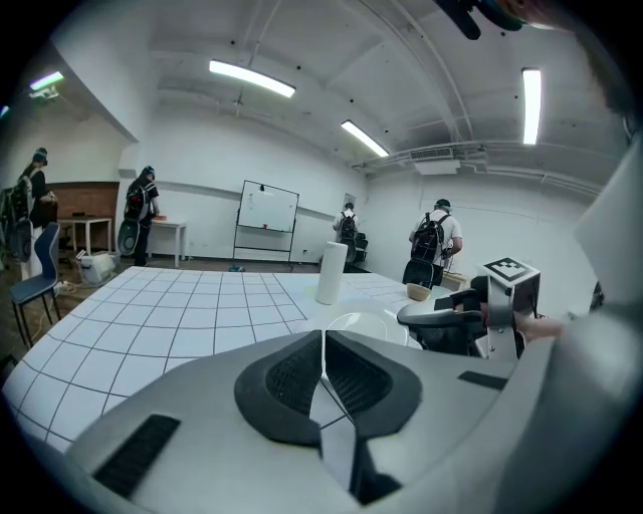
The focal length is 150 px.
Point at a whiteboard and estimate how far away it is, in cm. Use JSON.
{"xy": [271, 209], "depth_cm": 307.8}
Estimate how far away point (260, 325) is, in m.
0.270
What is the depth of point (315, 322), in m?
0.299
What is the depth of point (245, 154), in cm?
261.8
